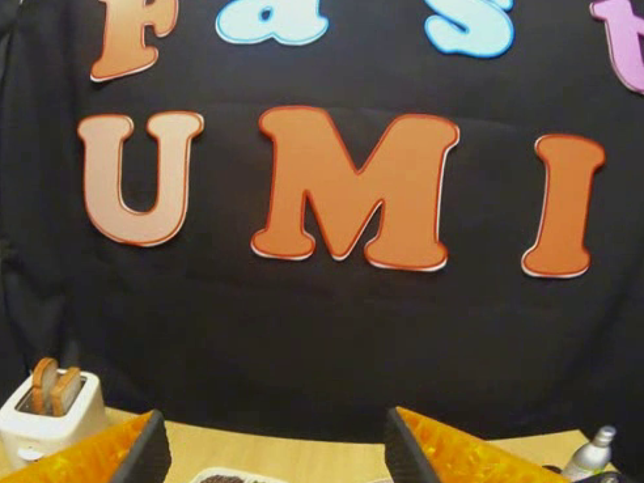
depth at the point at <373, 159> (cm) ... 75.2
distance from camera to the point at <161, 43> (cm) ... 76.6
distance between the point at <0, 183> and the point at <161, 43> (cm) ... 58.6
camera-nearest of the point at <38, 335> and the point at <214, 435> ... point at <214, 435>
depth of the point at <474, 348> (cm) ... 79.2
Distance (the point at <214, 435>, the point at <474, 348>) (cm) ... 54.5
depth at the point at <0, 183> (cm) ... 86.5
